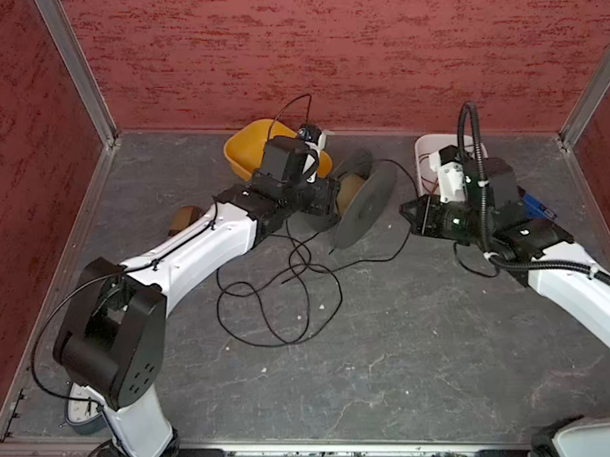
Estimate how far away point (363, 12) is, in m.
0.996
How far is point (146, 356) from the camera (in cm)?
48.2
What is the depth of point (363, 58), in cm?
108.3
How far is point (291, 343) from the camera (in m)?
0.895
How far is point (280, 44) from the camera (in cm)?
105.9
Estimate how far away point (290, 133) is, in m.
1.149
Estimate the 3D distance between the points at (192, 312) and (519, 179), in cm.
81.3
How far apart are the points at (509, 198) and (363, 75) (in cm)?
57.4
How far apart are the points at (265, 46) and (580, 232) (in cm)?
81.0
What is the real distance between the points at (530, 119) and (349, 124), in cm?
46.4
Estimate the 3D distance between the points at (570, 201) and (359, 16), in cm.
64.1
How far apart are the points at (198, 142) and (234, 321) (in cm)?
50.5
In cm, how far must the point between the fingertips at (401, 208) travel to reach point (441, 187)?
10.7
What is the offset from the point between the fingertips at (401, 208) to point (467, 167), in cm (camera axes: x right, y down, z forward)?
6.1, -6.6, -17.2
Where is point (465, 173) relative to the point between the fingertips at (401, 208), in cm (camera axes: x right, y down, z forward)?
5.6, -5.9, -17.9
